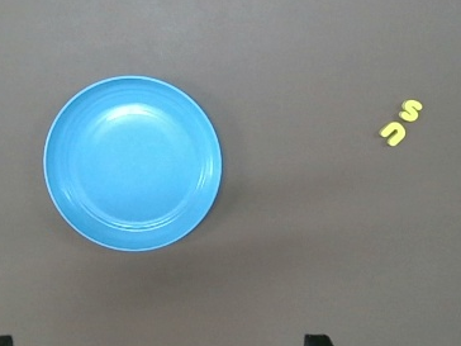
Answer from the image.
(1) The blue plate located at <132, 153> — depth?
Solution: Approx. 22.1 inches
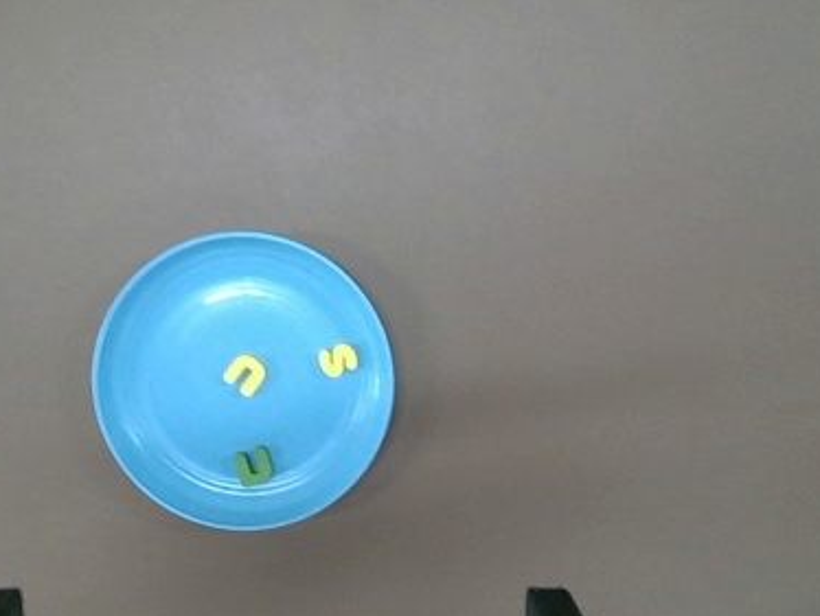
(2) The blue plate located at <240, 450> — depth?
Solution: Approx. 22.6 inches
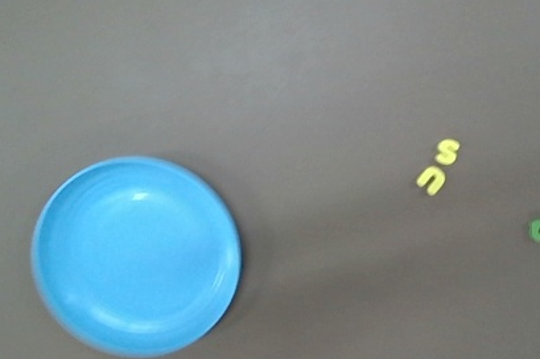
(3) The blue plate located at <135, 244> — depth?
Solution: Approx. 20.1 inches
